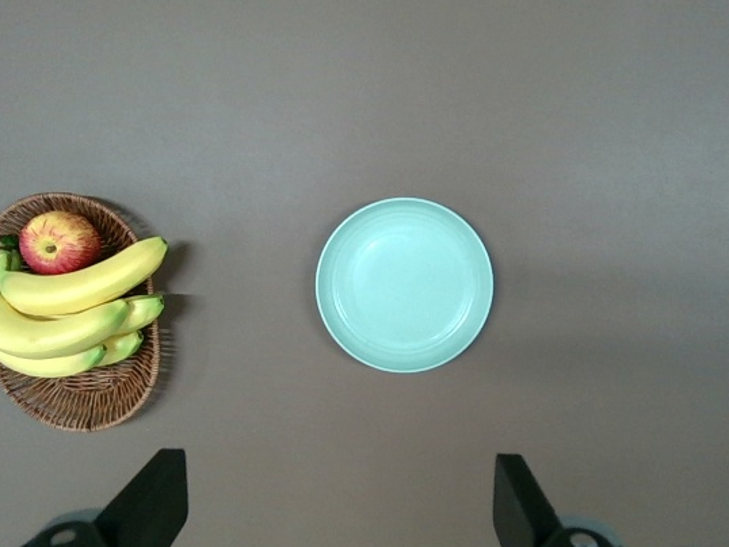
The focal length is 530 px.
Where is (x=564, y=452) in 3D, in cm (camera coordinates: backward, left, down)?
(-62.6, -24.3, 21.8)

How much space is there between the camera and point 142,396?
611 millimetres

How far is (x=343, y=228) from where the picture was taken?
1.931 ft

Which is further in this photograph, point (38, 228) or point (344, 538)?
point (344, 538)

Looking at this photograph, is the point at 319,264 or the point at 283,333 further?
the point at 283,333

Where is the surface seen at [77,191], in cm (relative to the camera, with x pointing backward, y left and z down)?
(-62.0, 33.6, -9.6)

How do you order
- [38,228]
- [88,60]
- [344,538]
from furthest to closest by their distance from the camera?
[344,538] > [88,60] > [38,228]

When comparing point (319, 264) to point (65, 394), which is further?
point (65, 394)

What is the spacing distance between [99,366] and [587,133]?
63.2cm

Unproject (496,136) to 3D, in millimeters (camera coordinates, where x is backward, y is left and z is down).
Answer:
(-589, -148, -154)

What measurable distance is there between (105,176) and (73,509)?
1.404 feet

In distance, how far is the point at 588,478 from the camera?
2.061ft

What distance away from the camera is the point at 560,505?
63.4 cm

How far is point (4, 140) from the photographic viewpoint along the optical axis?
0.617m

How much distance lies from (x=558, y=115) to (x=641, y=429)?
1.261 ft

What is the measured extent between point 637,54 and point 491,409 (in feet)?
1.421

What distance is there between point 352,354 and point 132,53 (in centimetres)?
42.2

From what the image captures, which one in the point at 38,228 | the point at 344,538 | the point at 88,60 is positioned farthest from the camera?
the point at 344,538

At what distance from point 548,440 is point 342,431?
250 millimetres

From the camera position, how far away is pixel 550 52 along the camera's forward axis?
0.575m

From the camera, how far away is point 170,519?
139 mm

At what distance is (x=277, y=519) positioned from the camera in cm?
65.7

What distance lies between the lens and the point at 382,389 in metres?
0.630
